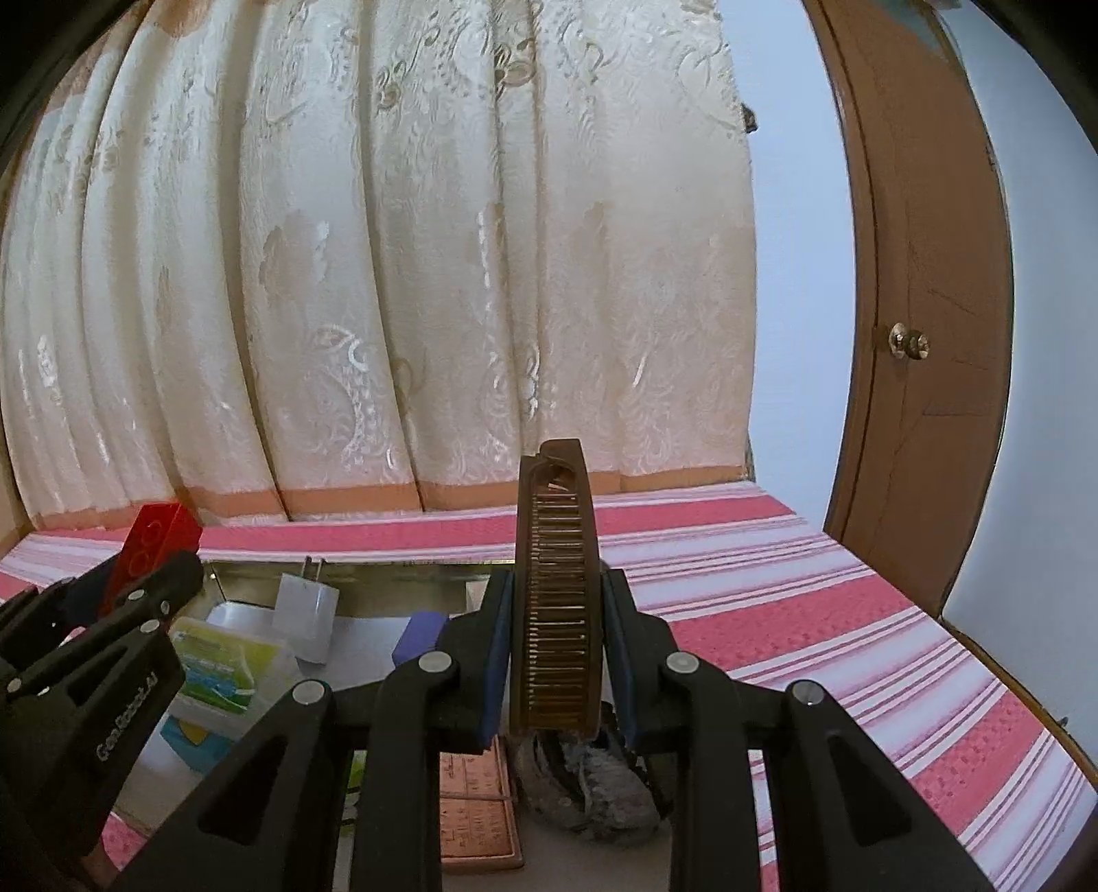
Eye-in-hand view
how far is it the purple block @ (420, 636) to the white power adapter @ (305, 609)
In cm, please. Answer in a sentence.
Measured point to point, the purple block @ (420, 636) and the white power adapter @ (305, 609) are 7.9 cm apart.
